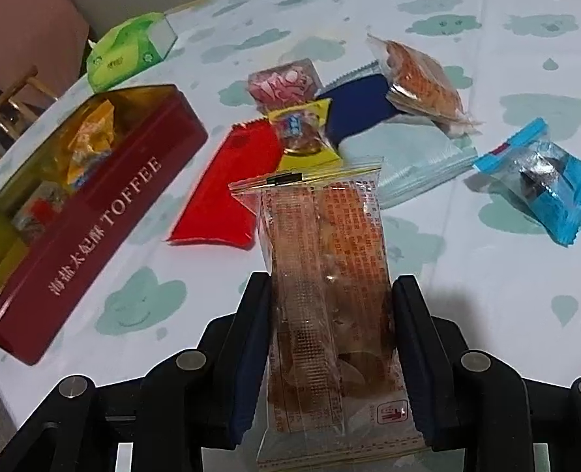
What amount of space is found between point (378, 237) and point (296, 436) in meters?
0.071

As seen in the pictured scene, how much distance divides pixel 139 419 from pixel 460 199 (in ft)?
0.559

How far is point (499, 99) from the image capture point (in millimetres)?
215

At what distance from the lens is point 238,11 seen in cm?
55.1

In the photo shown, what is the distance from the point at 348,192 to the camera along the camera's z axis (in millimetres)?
130

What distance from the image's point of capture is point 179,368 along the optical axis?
0.079 m

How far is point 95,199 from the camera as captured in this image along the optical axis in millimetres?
248

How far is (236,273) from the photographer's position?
0.699 feet

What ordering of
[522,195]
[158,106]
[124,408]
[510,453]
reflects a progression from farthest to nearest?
[158,106] > [522,195] > [124,408] > [510,453]

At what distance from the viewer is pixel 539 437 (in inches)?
2.51

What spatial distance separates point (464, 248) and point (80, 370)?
22.3 centimetres

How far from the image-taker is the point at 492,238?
6.44 inches

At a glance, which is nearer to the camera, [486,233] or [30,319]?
[486,233]

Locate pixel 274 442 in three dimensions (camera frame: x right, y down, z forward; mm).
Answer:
(-7, 70, 123)

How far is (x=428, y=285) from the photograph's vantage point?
164 mm

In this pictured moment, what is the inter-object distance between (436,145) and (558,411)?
0.500 ft

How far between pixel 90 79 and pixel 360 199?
57.2cm

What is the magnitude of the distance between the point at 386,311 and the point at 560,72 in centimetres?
21.8

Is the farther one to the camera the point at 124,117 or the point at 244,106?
the point at 124,117

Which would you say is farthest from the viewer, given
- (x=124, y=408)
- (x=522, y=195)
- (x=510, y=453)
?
(x=522, y=195)

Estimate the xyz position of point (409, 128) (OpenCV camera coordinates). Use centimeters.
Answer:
(6.4, -5.8, 20.5)

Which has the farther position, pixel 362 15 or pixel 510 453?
pixel 362 15

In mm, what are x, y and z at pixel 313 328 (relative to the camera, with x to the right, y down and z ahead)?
(6, 27, 116)
